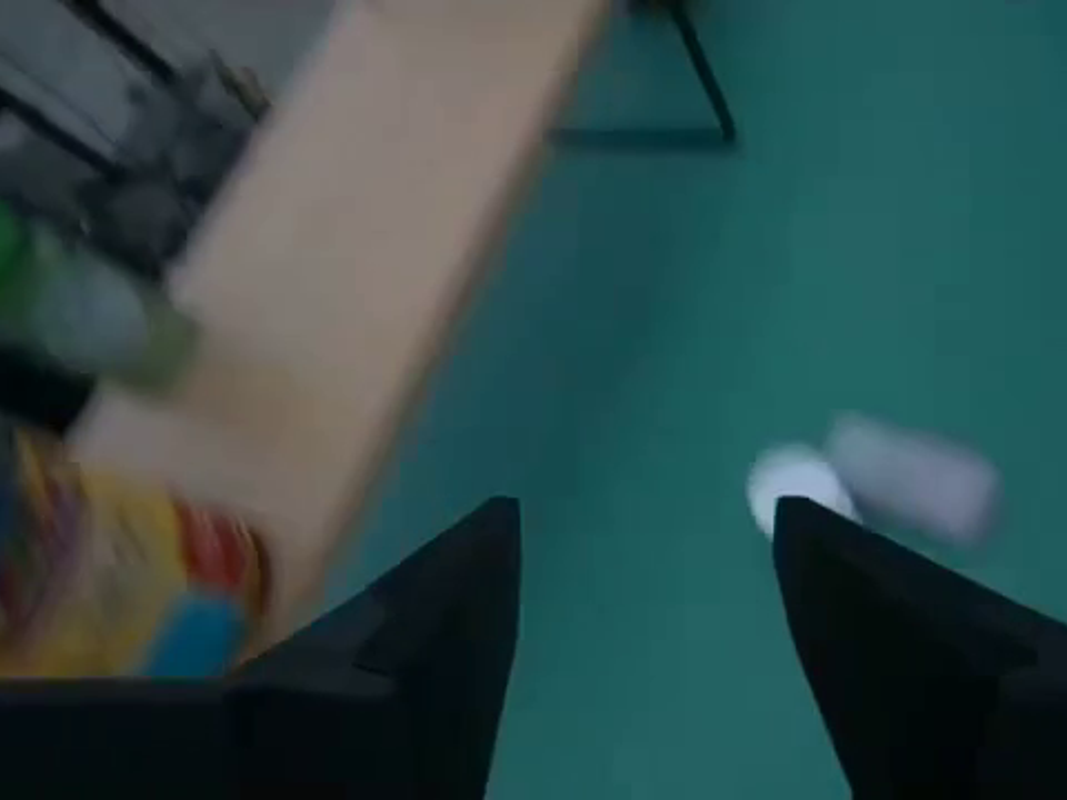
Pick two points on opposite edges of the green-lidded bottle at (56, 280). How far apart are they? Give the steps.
Real size ≈ 4.8 cm
Endpoints: (22, 345), (75, 244)
Apparent size = sqrt((75 - 22)^2 + (345 - 244)^2) = 114 px
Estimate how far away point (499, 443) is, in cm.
42.5
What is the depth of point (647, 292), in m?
0.421
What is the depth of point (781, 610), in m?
0.316
